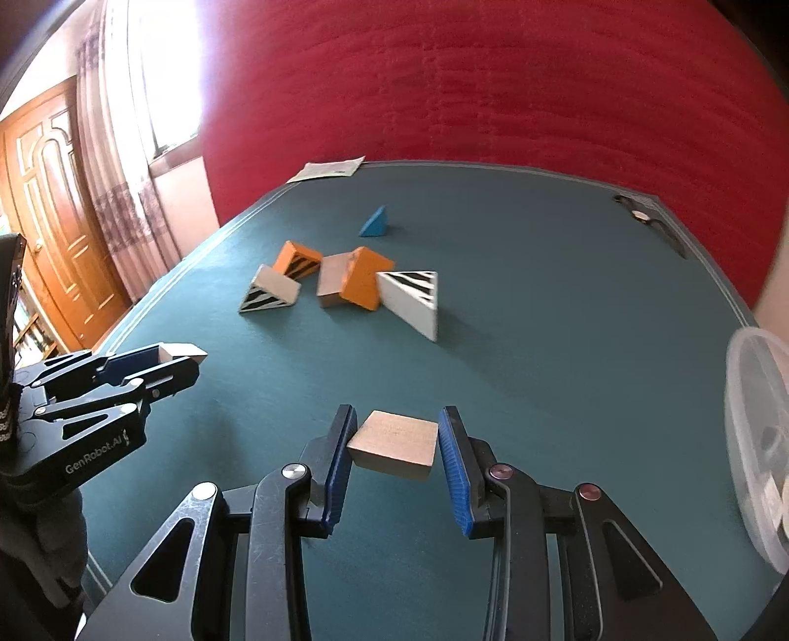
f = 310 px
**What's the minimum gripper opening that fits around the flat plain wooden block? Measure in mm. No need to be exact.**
30 millimetres

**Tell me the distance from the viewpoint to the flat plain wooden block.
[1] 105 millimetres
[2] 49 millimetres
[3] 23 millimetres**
1

